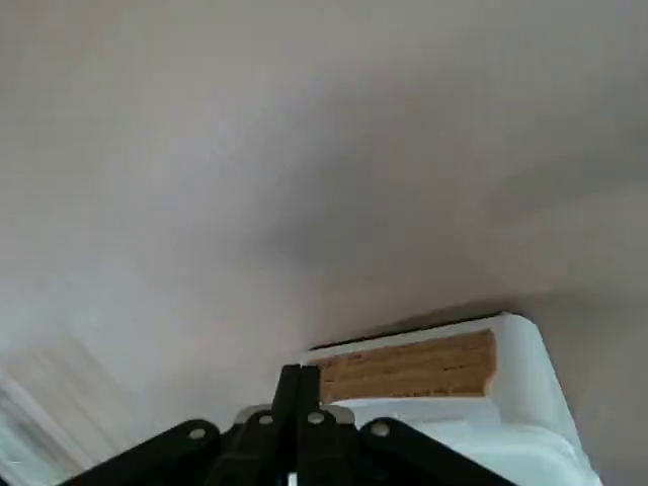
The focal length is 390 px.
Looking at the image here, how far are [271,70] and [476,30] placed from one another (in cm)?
12.3

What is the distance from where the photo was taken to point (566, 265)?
0.25 m

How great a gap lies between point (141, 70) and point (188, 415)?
0.40m

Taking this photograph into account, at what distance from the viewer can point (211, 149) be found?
0.962 ft

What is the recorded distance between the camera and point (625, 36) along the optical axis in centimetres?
19.0

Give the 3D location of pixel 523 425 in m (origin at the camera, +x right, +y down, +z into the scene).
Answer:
(0.097, 0.089, 0.190)

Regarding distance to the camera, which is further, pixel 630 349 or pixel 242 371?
pixel 242 371

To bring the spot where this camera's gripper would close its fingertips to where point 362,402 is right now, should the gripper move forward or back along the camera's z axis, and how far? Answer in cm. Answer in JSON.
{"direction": "forward", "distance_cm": 9.8}

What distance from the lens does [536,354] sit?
0.24 meters

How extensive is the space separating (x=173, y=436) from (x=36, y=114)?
348 mm

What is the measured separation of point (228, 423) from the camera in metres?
0.47

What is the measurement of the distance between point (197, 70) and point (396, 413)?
257 mm

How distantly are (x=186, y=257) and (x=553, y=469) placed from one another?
0.30m

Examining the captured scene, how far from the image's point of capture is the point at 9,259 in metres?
0.45

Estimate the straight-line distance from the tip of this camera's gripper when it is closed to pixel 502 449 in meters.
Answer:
0.11

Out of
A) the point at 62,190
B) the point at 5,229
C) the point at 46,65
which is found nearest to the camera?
the point at 46,65

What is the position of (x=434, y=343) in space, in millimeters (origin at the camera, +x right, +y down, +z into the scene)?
(79, 72, 283)

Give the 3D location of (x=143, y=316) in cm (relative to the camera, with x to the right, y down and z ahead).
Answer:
(-19.5, 7.7, 41.9)

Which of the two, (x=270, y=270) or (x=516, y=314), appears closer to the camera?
(x=516, y=314)

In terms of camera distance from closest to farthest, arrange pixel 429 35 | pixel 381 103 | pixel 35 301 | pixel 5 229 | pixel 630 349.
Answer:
1. pixel 429 35
2. pixel 381 103
3. pixel 630 349
4. pixel 5 229
5. pixel 35 301

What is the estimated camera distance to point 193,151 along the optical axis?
0.30 metres

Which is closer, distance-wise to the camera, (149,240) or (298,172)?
(298,172)

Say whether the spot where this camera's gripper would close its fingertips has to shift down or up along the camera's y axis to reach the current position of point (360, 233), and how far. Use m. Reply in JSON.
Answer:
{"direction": "up", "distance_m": 0.063}

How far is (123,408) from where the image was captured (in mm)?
536

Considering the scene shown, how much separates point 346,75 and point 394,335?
200 mm

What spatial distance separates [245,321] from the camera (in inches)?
14.65

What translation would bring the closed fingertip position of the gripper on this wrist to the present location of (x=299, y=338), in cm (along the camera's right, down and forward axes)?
(-1.5, 3.2, 20.4)
